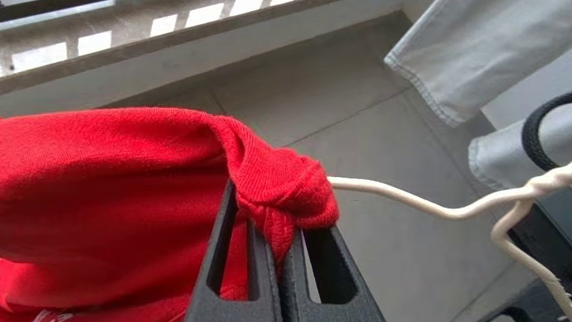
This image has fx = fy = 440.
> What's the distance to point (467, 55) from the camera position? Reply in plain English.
The depth of point (467, 55) is 767 millimetres.
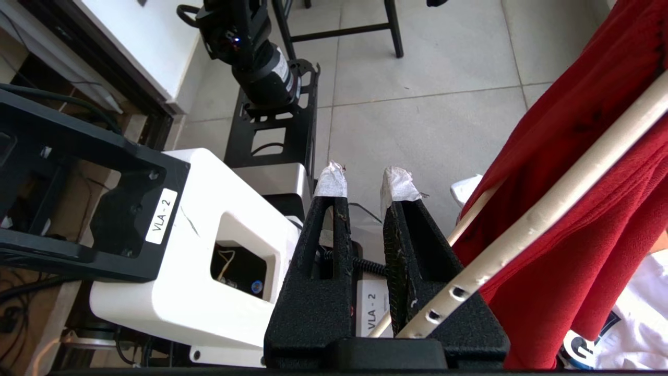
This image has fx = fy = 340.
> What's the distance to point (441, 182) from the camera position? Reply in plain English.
The depth of point (441, 182) is 946 millimetres.
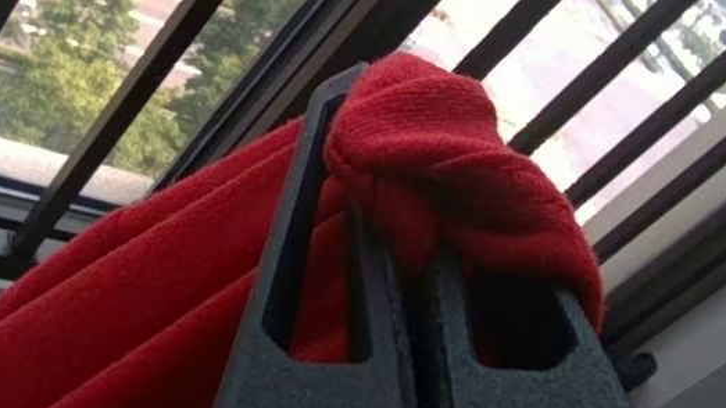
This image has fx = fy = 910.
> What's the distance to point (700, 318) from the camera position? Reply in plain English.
The depth of point (700, 318) is 1333 millimetres.
